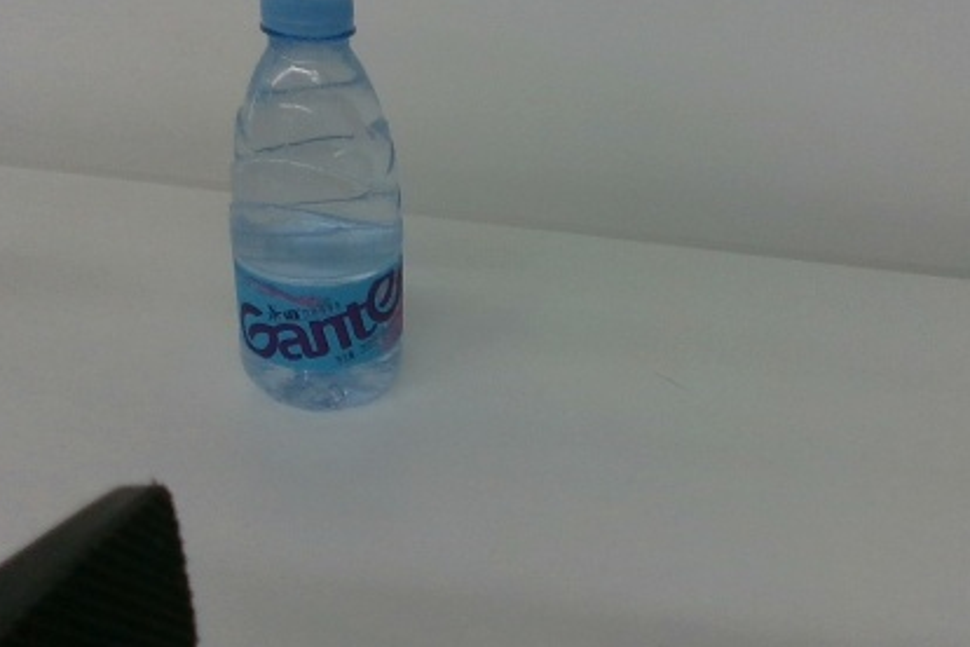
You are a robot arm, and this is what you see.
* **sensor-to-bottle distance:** 15.2 inches
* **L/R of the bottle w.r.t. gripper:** Left
